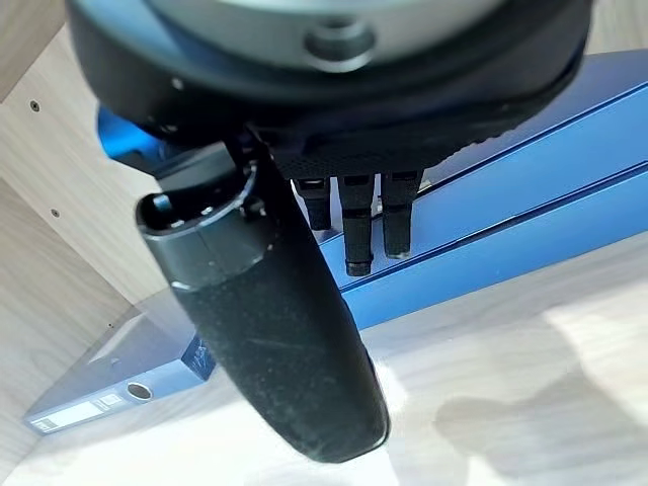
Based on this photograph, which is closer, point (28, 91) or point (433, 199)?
point (433, 199)

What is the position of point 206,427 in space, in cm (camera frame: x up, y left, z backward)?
(-13.5, 9.0, -23.8)

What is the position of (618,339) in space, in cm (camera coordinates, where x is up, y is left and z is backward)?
(-3.8, -13.0, -13.3)

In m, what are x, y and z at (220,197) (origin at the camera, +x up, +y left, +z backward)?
(0.011, 0.020, -0.060)

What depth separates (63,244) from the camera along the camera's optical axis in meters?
0.464

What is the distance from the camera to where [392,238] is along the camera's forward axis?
16.3cm

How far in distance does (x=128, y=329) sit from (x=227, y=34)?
0.473 m

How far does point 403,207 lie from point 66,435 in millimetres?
455

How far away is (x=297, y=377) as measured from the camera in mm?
70

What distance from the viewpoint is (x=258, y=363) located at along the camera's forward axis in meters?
0.068

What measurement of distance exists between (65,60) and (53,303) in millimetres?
313

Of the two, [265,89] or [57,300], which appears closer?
[265,89]

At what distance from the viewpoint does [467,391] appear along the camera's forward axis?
153mm

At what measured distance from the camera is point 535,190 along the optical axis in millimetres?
170

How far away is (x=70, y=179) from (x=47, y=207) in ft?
0.227

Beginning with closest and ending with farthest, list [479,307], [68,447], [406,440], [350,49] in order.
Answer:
[350,49] → [406,440] → [479,307] → [68,447]

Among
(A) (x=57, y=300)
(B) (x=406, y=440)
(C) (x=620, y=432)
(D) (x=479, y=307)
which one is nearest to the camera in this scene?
(C) (x=620, y=432)

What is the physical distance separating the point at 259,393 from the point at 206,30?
0.229 ft

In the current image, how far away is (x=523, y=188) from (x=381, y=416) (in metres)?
0.153

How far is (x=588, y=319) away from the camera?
0.482 feet

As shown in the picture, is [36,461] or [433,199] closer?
[433,199]

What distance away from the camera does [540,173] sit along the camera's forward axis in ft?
0.545

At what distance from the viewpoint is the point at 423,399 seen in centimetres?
16.2
